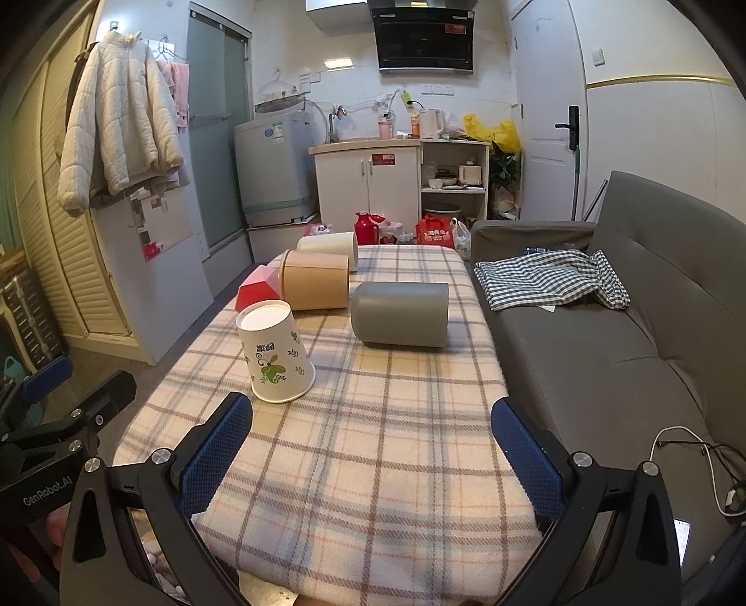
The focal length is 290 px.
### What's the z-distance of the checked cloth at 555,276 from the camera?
79.0 cm

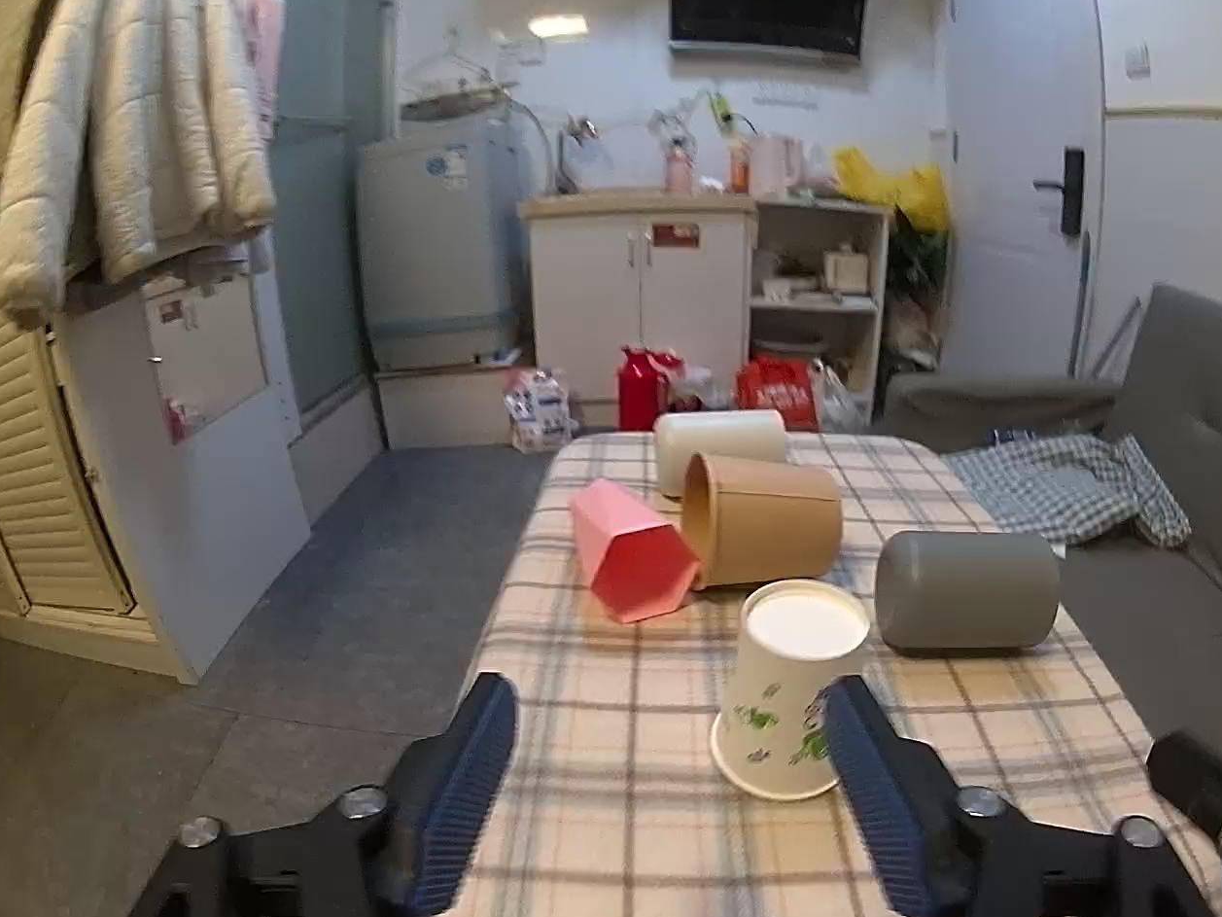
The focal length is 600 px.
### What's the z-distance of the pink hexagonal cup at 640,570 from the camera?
35.3 cm

